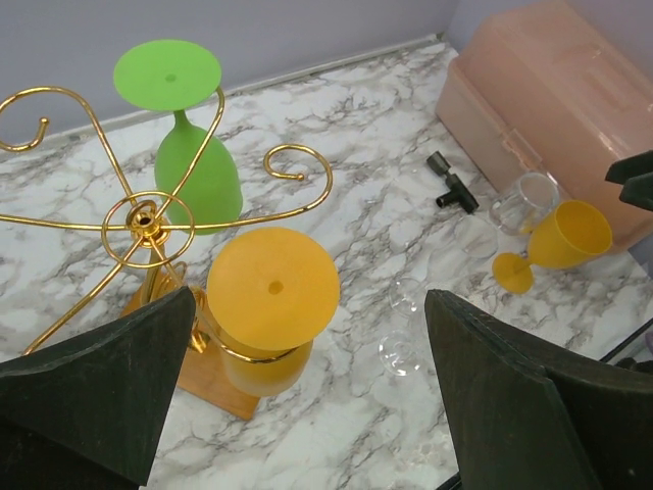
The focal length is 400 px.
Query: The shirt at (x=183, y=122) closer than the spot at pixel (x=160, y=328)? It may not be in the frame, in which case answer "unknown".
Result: unknown
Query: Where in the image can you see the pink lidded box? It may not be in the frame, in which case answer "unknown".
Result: (x=551, y=102)
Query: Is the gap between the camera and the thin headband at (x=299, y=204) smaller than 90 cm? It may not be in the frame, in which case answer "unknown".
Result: unknown
